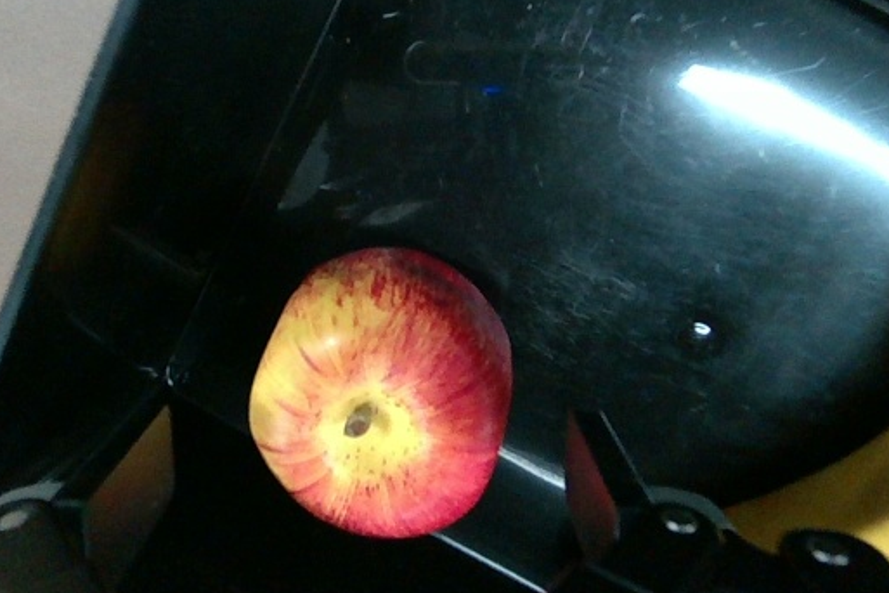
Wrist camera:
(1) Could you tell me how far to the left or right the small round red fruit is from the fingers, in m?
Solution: Right by 0.004 meters.
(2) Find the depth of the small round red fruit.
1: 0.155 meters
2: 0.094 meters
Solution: 1
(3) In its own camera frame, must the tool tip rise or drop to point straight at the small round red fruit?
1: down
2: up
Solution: 2
